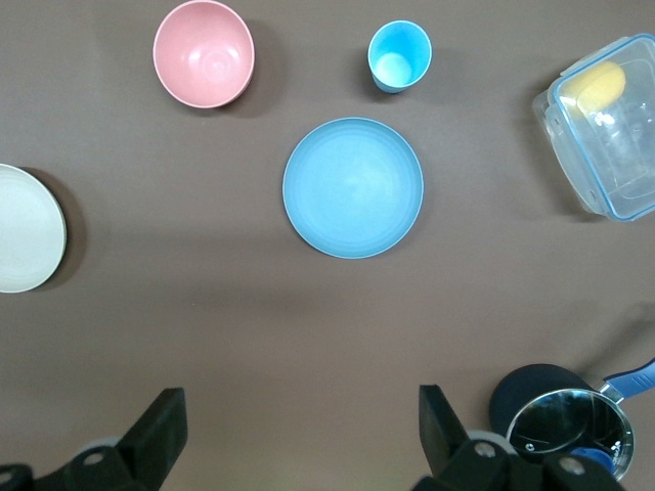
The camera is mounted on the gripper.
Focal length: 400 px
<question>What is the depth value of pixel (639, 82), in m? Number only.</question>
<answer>0.472</answer>
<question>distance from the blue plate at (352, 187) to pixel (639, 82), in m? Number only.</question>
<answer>0.373</answer>
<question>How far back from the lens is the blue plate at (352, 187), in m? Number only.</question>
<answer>0.585</answer>
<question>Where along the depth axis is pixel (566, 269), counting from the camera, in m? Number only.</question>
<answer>0.585</answer>
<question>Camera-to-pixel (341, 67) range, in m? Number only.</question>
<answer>0.561</answer>
